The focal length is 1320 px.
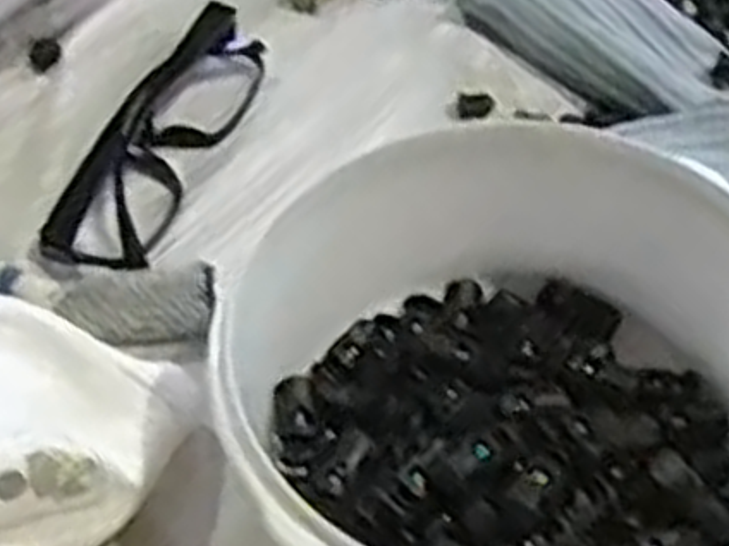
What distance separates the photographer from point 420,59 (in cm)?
54.5

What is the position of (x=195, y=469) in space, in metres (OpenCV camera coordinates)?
(-0.053, 0.061, 0.414)

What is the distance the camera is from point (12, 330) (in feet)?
1.370

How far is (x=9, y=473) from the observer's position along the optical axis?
35.9 centimetres

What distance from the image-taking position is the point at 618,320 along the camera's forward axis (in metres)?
0.441

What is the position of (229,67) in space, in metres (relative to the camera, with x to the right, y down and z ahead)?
(-0.055, -0.083, 0.530)

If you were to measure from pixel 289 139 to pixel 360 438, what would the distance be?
0.155 m

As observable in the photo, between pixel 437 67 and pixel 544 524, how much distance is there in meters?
0.232

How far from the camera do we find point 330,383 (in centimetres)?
41.8

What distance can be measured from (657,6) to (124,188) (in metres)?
0.224

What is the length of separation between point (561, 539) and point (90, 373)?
149 mm

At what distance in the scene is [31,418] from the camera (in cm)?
39.1

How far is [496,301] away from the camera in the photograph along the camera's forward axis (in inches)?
17.40

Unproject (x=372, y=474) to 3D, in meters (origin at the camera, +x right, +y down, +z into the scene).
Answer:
(0.002, 0.059, 0.390)

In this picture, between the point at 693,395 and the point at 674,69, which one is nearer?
the point at 693,395

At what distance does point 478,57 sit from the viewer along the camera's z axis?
0.546 meters

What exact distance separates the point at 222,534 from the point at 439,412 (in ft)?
0.245

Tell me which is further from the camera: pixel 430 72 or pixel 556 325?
pixel 430 72

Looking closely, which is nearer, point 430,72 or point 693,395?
point 693,395

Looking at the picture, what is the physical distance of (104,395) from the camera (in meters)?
0.401

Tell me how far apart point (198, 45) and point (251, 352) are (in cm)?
17.8
